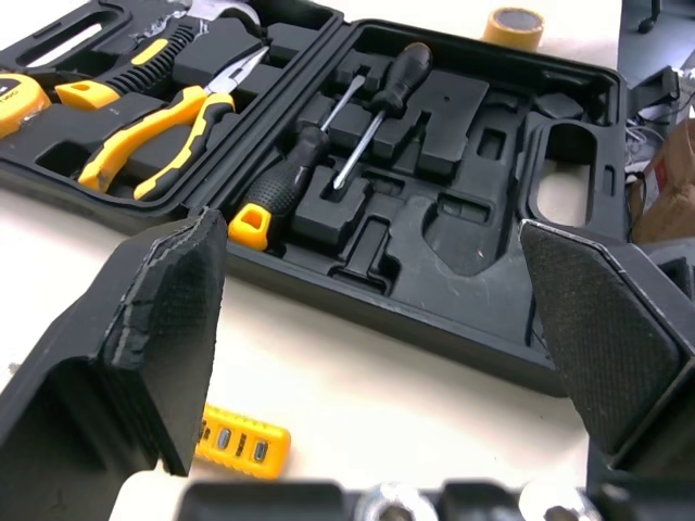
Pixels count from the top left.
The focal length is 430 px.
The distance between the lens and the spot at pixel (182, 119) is 24.7 cm.
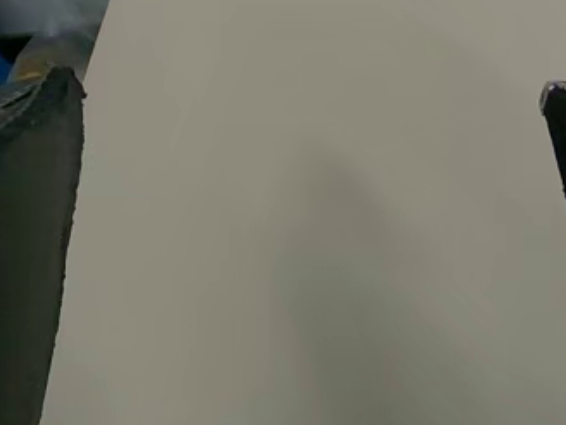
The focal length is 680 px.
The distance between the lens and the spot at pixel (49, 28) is 99.6 cm.
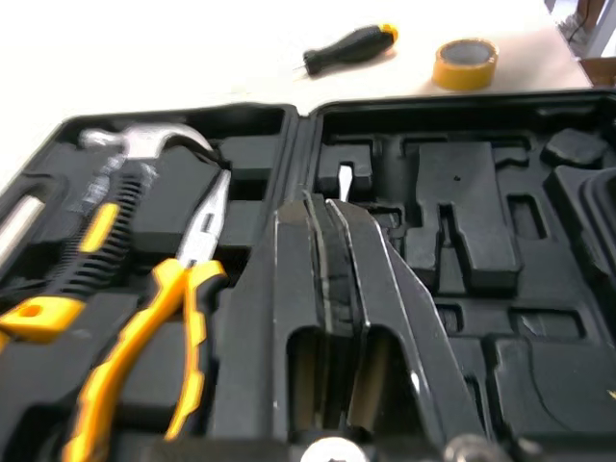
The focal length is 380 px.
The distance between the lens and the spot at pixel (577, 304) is 16.4 cm.
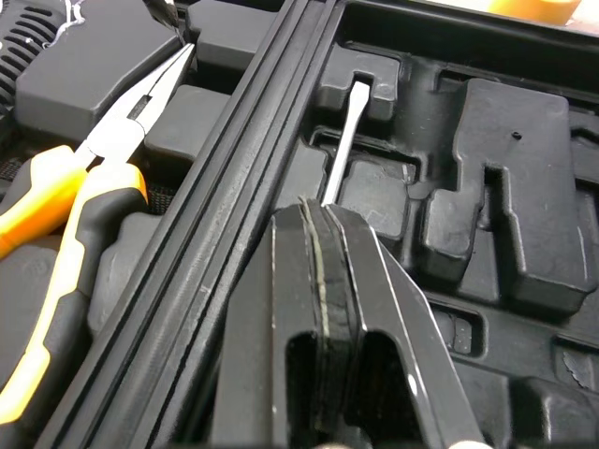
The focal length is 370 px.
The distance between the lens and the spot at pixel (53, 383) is 8.0 cm.
